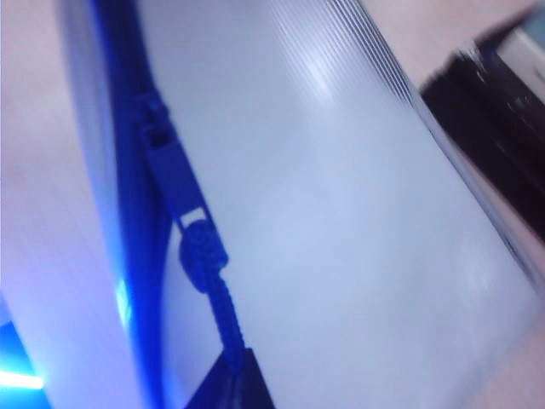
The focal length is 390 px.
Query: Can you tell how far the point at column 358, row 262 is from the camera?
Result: 26 centimetres
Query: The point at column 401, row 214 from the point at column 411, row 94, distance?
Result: 11 centimetres
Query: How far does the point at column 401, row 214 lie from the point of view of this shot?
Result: 27 centimetres
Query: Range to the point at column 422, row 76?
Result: 32 centimetres
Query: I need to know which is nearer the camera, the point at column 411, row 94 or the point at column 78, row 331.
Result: The point at column 78, row 331
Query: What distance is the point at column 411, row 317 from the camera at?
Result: 25 centimetres
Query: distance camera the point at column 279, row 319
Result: 24 centimetres
